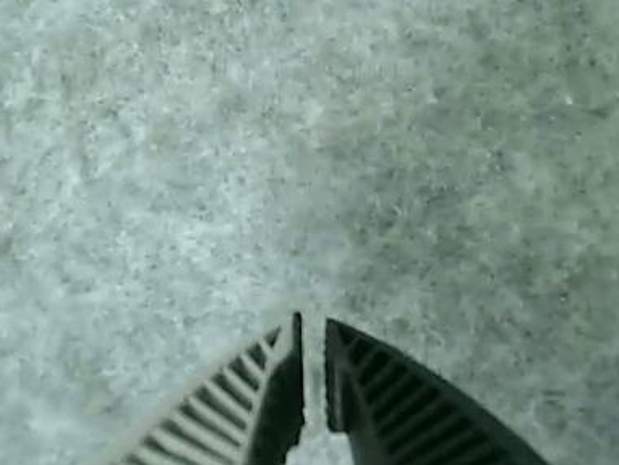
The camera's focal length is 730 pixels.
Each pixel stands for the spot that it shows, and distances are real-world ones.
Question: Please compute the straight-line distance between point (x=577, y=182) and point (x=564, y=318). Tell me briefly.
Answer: The estimated distance from point (x=564, y=318) to point (x=577, y=182) is 28 mm.

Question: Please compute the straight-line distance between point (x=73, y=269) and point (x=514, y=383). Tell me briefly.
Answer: The estimated distance from point (x=514, y=383) to point (x=73, y=269) is 97 mm.

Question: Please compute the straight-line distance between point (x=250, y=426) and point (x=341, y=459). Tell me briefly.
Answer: The estimated distance from point (x=341, y=459) to point (x=250, y=426) is 62 mm.

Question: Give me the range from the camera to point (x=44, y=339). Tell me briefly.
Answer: The camera is separated from point (x=44, y=339) by 167 mm.

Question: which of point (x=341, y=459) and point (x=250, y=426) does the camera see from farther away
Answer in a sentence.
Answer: Between point (x=341, y=459) and point (x=250, y=426), the object deeper in the scene is point (x=341, y=459).

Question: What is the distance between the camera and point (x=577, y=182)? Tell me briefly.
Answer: The depth of point (x=577, y=182) is 147 mm.

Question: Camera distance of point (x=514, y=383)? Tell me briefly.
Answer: The z-distance from the camera to point (x=514, y=383) is 148 mm.

